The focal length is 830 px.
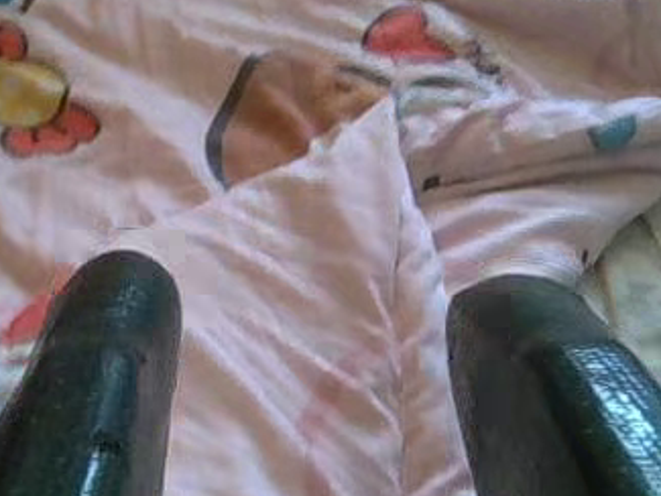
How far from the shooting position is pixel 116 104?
0.509m

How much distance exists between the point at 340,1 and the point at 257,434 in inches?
15.73

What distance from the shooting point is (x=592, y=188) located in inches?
20.94

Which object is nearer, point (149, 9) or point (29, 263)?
point (29, 263)

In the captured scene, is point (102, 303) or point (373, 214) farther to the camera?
point (373, 214)

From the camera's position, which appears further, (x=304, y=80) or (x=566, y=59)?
(x=566, y=59)

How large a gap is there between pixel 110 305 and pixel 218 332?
0.968ft

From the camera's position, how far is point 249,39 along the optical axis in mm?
582

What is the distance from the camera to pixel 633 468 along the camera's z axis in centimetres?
6.5

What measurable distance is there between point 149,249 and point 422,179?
0.578 ft

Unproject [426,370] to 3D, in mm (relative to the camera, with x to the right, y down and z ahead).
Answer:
(43, 58, 390)

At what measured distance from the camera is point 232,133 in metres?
0.514

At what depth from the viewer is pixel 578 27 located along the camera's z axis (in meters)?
0.643

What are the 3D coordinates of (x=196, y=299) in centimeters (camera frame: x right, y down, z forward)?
(-6.5, 2.5, 39.2)

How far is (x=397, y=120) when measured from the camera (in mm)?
495

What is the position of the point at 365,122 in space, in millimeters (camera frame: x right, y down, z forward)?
(18, -72, 480)

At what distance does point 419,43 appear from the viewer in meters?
0.628

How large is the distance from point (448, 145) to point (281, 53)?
144 millimetres

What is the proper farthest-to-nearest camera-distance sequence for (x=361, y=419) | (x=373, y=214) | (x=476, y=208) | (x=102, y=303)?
(x=476, y=208), (x=373, y=214), (x=361, y=419), (x=102, y=303)

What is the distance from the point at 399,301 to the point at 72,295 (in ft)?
1.044

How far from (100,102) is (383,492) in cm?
29.9

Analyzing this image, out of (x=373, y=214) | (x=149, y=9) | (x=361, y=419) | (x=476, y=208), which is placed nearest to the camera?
(x=361, y=419)

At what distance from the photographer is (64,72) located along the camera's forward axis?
0.519m
